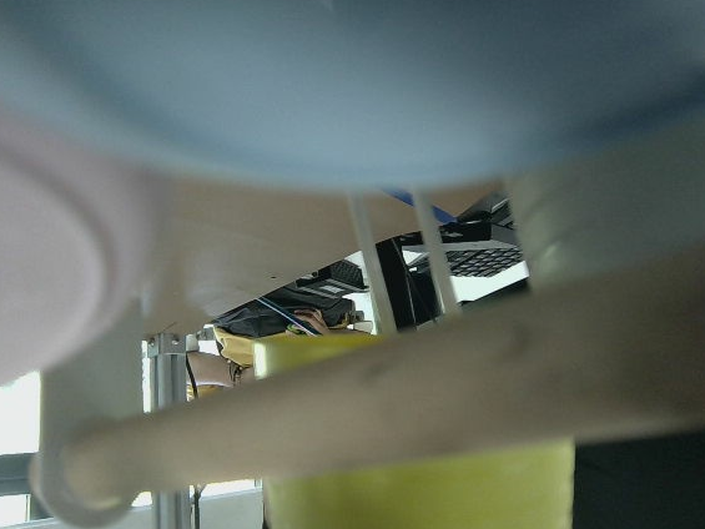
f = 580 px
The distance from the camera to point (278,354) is 4.7 inches.
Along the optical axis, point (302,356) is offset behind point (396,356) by 2.2 inches.
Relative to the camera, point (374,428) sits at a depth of 2.4 inches.
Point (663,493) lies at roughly 15.5 inches from the camera.
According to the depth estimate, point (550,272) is 3.8 inches from the camera.
